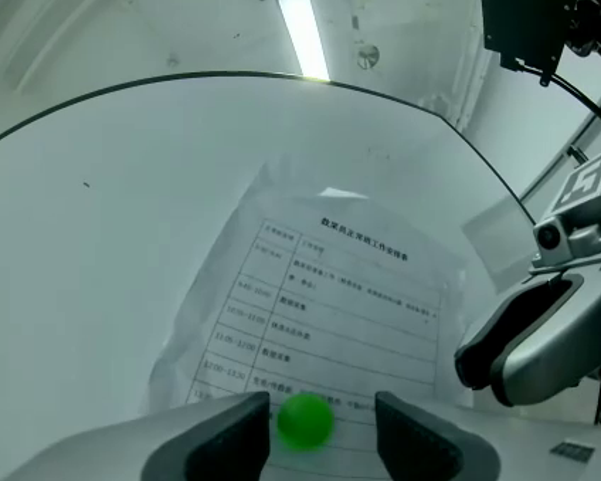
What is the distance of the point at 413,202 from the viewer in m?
0.216

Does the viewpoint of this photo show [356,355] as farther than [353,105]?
No

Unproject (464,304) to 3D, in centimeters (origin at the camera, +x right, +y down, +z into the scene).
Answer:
(14.4, 5.1, 15.0)

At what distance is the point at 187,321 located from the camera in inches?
4.16

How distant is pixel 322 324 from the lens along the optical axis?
0.118 metres

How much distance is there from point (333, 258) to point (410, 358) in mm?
86

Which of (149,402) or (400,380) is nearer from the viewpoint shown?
(149,402)

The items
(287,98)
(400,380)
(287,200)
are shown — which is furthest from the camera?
(287,98)

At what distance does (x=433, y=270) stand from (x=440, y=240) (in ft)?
0.154

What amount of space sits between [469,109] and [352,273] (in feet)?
10.664

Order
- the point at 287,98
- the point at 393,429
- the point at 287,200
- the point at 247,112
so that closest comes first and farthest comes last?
the point at 393,429 → the point at 287,200 → the point at 247,112 → the point at 287,98

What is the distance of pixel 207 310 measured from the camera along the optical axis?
111 mm

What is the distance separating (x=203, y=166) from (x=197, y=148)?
31 mm

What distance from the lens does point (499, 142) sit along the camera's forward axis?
7.148 ft

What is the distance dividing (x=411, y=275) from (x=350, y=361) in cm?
8.6

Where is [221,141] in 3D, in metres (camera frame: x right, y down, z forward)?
(-0.077, -0.099, 0.207)

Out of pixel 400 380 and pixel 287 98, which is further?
pixel 287 98

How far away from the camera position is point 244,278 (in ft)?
0.414

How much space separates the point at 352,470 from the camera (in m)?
0.070

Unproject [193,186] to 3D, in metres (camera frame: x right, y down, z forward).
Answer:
(-0.083, -0.044, 0.165)

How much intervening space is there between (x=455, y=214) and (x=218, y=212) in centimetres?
26.2

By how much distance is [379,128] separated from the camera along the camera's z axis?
319 millimetres

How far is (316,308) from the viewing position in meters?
0.123
